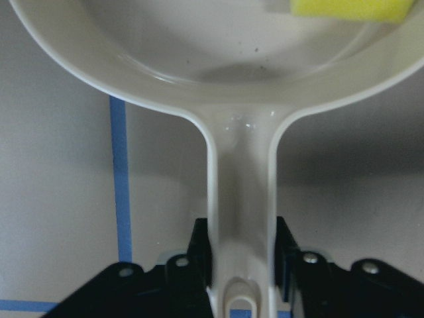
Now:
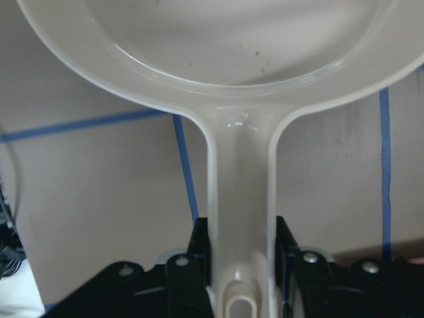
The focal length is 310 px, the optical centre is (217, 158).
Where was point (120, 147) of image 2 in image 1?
out of view
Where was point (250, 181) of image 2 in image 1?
moved
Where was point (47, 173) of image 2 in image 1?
out of view
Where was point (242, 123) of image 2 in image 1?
moved
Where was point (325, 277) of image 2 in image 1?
on the gripper
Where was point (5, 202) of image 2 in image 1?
out of view
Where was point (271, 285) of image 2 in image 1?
moved
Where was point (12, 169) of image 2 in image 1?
out of view
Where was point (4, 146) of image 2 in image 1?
out of view
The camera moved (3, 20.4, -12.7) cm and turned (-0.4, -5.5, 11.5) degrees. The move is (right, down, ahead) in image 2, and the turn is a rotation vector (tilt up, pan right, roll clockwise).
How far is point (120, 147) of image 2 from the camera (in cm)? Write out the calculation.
Match in image 1: out of view, so can't triangulate
Depth ≈ 39.1 cm
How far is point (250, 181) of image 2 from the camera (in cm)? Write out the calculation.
Match in image 1: it moved, so can't triangulate
Depth ≈ 14.9 cm
